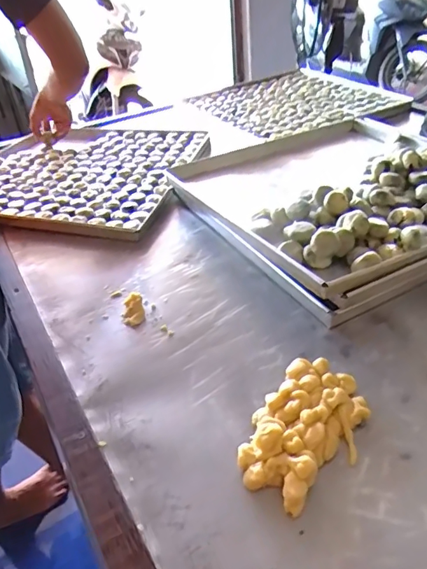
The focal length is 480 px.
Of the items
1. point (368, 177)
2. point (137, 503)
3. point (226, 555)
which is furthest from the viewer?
point (368, 177)

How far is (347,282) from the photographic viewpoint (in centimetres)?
60.8

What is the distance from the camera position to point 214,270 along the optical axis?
78.1 cm

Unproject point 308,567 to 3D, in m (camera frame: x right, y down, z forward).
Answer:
(0.082, 0.243, 0.413)

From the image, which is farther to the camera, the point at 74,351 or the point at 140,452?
the point at 74,351

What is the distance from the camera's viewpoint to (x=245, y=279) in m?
0.762

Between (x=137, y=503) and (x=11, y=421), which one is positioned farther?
(x=11, y=421)

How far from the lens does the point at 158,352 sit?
0.644 metres

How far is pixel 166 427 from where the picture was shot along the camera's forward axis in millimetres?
544

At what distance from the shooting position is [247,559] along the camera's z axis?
0.420 m

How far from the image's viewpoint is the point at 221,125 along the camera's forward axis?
128.9cm

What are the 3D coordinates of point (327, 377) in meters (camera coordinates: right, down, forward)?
(0.134, 0.110, 0.564)

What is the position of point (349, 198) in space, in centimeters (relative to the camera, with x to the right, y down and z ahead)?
(21.7, -13.7, 76.1)

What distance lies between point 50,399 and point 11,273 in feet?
1.060

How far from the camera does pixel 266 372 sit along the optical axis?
1.974ft

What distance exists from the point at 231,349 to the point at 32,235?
492mm

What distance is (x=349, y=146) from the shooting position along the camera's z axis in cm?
109.2

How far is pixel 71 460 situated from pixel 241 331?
10.93 inches

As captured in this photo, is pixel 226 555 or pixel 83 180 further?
pixel 83 180

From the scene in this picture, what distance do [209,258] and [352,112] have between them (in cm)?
74.9

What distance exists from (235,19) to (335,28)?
0.435 m

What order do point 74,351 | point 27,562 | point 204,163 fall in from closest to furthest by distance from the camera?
point 74,351
point 204,163
point 27,562

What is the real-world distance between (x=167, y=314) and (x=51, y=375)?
0.179 meters
